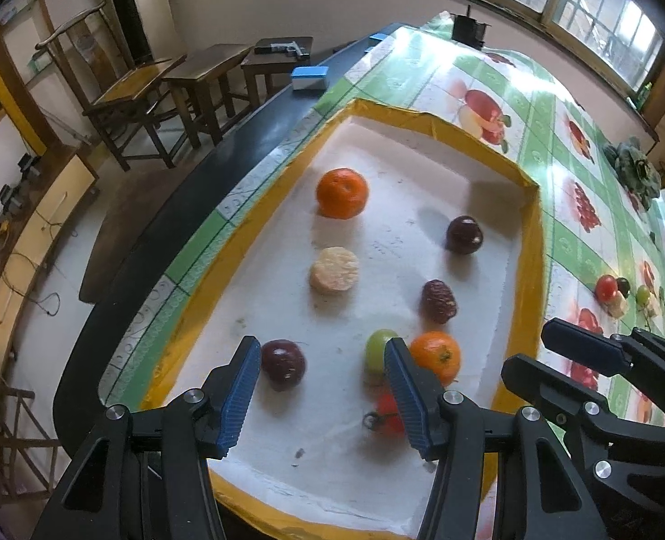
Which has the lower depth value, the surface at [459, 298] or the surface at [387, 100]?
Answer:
the surface at [459, 298]
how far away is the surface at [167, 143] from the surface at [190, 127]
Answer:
about 0.273m
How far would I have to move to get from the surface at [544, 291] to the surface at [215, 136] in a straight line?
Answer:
about 1.328m
